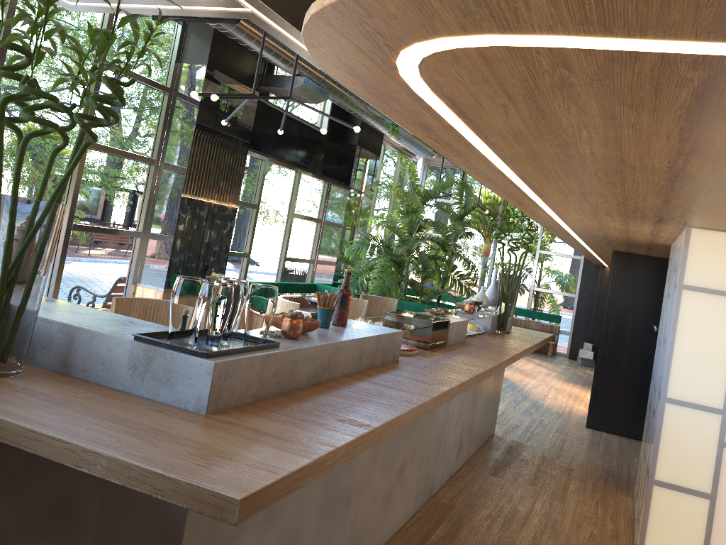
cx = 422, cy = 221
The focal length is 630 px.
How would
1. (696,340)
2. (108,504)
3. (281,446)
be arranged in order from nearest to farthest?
(281,446)
(108,504)
(696,340)

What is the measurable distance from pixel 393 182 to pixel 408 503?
10176 mm

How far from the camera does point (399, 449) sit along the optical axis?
3.47 metres

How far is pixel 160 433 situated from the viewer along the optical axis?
1573 mm

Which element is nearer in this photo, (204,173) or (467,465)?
(467,465)

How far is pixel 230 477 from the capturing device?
1.37 meters

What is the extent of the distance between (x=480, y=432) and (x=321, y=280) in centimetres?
567

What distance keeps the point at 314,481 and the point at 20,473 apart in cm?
102

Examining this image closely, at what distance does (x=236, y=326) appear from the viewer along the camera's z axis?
217 cm

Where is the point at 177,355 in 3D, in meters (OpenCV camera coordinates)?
(-0.72, 0.39, 1.84)

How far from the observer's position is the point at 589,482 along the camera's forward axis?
203 inches

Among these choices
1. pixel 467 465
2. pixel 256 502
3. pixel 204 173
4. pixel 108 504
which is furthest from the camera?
pixel 204 173

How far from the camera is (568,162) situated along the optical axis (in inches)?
91.3

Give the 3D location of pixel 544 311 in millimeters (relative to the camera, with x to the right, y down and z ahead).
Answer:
(2622, 1940, 13615)

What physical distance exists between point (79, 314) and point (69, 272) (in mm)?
4617

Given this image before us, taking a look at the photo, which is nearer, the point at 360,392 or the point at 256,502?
the point at 256,502

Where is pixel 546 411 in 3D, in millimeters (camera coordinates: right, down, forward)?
(1497, 2285, 7585)

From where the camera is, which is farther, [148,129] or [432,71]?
[148,129]

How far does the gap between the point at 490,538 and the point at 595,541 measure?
0.73 meters

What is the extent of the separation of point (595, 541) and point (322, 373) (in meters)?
2.58

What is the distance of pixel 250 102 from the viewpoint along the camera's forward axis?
779cm

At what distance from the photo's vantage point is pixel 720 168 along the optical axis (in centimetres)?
199

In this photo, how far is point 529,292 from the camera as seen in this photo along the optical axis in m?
13.8
